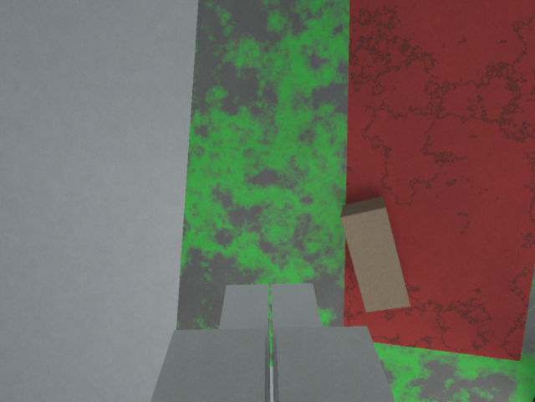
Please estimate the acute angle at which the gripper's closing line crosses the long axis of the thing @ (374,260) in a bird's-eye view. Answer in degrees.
74°
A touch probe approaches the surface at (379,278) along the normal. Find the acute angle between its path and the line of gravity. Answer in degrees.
0°
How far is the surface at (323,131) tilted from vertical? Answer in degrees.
90°
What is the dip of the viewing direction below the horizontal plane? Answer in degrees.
70°
